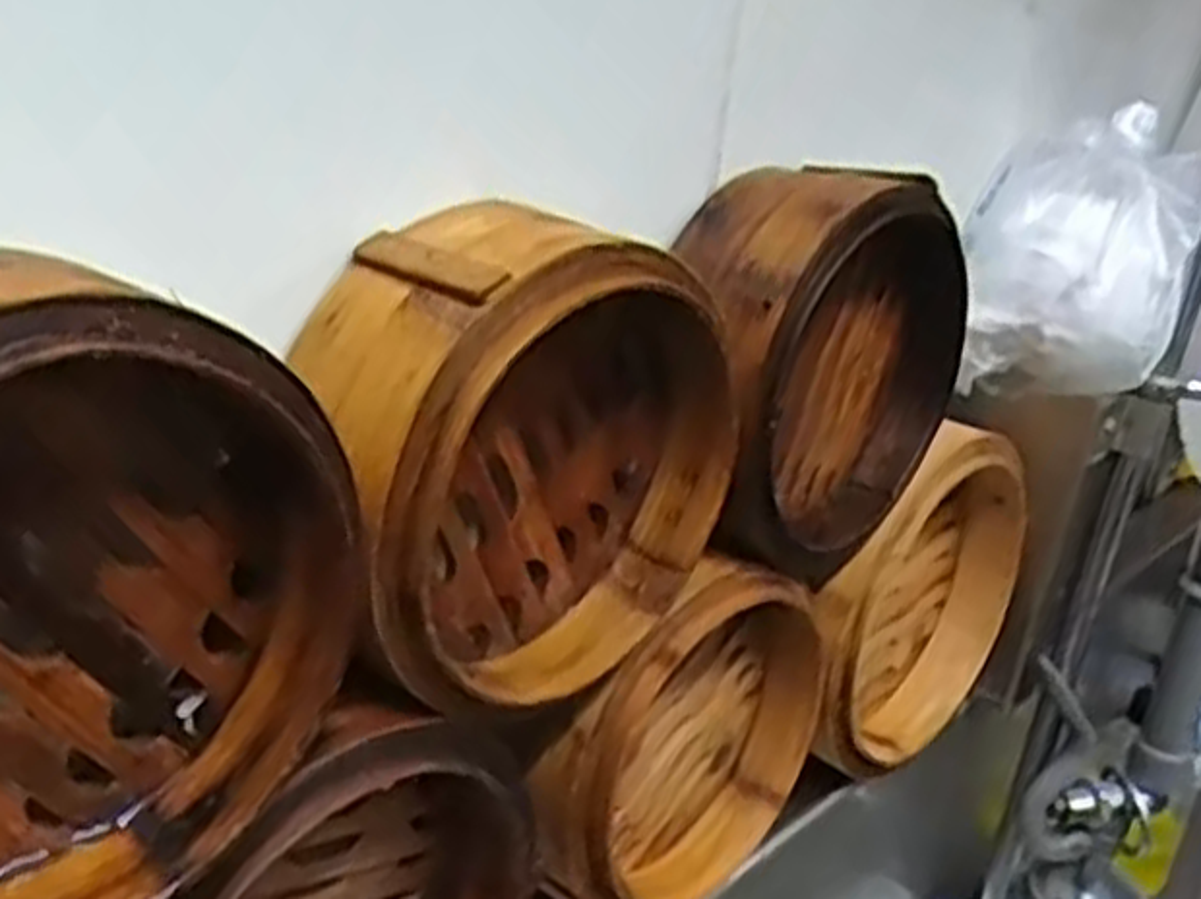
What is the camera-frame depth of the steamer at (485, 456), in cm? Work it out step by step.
Opposite edges: (511, 201), (511, 711)
Real size parallel to the image plane ≈ 15.2 cm
Apparent size = 711 - 201 = 510 px
Focal length ≈ 1270 px
Distance from the camera = focal length · real size / apparent size = 1270 · 15.2 / 510 = 37.9 cm
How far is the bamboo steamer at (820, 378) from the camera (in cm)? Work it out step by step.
Opposite edges: (817, 166), (817, 589)
Real size parallel to the image plane ≈ 15.9 cm
Apparent size = 589 - 166 = 423 px
Distance from the camera = focal length · real size / apparent size = 1270 · 15.9 / 423 = 47.7 cm
